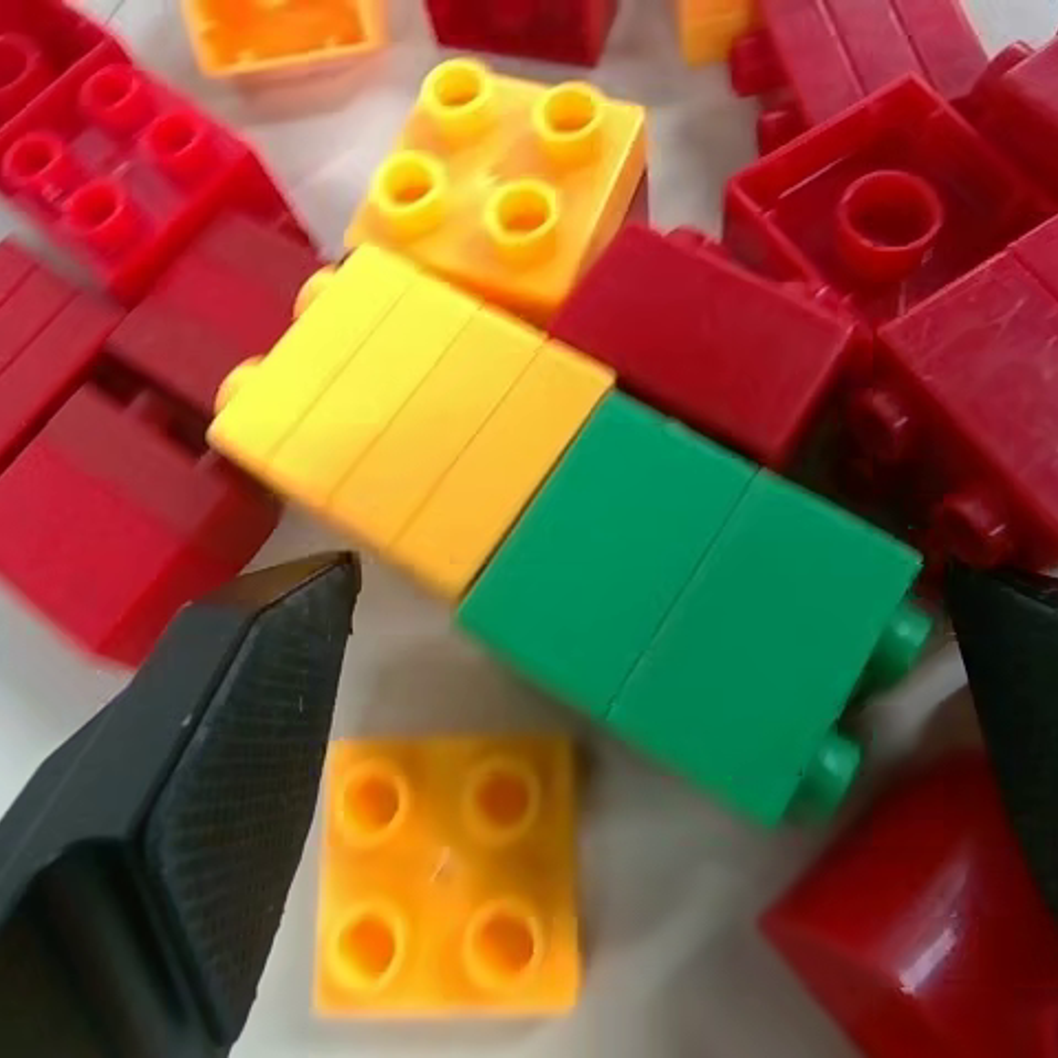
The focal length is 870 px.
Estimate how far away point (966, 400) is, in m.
0.091
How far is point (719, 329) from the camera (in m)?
0.099
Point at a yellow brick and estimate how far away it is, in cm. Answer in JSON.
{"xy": [417, 441], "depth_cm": 9.9}
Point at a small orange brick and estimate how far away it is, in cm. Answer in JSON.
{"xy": [448, 904], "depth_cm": 9.5}
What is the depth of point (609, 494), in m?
0.094
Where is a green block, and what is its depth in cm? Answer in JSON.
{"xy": [691, 598], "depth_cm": 8.9}
